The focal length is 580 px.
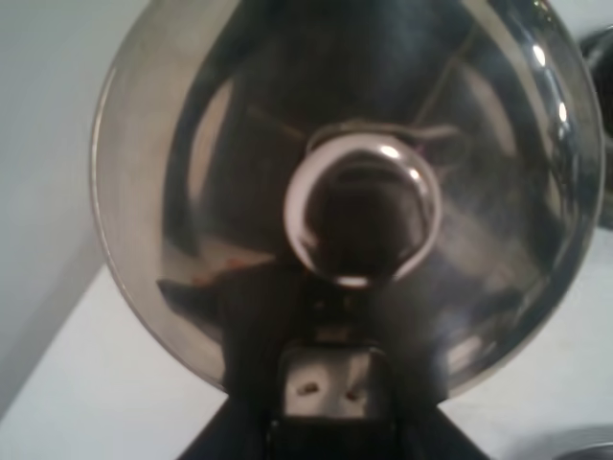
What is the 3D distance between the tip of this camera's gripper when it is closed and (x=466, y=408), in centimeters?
14.4

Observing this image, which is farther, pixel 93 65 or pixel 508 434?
pixel 93 65

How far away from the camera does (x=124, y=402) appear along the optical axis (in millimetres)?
297

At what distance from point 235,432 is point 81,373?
0.822 ft

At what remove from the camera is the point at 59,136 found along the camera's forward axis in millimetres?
356

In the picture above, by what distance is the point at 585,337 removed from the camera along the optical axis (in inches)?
9.40

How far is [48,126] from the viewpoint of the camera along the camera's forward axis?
1.180ft

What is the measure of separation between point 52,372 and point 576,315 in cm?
26.2

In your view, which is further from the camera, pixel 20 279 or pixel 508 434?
pixel 20 279

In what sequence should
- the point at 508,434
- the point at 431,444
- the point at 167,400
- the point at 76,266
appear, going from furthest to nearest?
the point at 76,266 > the point at 167,400 > the point at 508,434 > the point at 431,444

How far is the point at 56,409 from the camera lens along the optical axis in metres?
0.309

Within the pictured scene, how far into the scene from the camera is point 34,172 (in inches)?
13.99

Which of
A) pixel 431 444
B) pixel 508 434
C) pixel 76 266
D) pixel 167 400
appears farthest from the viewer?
pixel 76 266

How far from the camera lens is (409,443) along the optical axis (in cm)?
8.6

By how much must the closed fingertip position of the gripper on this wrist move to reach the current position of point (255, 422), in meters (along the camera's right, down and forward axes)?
(-0.012, -0.001, -0.032)

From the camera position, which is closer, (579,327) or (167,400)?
(579,327)

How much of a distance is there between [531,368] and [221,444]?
0.624 ft

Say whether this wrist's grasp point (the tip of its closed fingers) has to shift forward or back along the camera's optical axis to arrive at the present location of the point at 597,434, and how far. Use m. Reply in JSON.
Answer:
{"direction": "forward", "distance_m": 0.105}

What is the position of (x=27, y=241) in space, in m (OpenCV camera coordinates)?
(-0.168, 0.004, 0.347)

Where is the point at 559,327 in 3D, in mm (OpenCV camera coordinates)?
(103, 39, 243)

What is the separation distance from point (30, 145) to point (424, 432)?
34.2 cm

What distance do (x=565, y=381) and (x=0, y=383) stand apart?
11.47 inches

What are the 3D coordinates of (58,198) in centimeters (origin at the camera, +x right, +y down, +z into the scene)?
(-14.9, -2.1, 34.7)

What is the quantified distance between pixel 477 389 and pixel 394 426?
0.169m

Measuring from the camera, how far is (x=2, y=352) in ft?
1.091

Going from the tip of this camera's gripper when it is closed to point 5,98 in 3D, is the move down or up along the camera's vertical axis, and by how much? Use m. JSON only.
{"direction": "up", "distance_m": 0.117}

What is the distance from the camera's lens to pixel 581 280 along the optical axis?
24.4 cm
